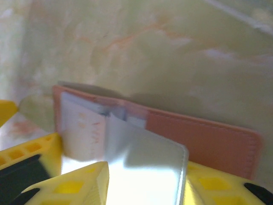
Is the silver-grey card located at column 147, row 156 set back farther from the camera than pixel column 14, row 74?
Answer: no
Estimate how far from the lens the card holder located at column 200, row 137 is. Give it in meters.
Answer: 0.09
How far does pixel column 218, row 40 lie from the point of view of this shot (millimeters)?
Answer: 83
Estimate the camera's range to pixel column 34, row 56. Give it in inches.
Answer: 7
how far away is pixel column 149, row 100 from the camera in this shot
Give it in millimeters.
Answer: 107
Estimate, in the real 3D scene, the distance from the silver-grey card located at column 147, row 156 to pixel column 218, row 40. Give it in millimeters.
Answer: 77
